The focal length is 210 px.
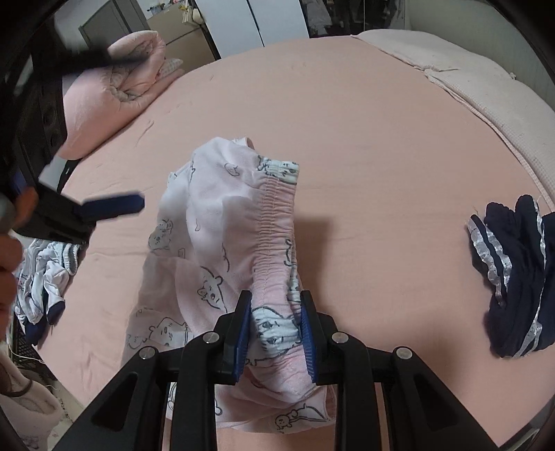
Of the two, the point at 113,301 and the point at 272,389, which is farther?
the point at 113,301

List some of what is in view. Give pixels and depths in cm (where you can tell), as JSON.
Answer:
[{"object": "pale pink printed shorts", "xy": [222, 222], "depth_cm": 12.1}, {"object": "navy garment", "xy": [517, 273]}]

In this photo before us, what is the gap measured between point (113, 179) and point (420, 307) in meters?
0.681

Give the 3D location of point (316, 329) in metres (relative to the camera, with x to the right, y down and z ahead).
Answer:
(0.018, 0.039, 0.087)

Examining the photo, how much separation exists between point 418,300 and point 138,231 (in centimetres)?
38.2

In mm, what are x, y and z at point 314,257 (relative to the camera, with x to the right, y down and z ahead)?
(37, 17, 201)

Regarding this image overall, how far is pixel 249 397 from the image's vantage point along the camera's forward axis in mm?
105

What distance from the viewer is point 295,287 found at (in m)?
0.119

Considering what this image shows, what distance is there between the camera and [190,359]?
0.063 metres

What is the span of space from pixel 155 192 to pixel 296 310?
33.6cm

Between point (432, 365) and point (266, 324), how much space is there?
0.153 metres

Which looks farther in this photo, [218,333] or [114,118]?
[114,118]

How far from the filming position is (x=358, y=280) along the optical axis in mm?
179

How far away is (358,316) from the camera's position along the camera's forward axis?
165 millimetres

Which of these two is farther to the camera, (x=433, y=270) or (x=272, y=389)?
(x=433, y=270)

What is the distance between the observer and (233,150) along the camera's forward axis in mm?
141

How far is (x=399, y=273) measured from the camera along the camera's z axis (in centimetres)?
16.9

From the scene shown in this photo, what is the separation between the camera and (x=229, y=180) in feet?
0.435
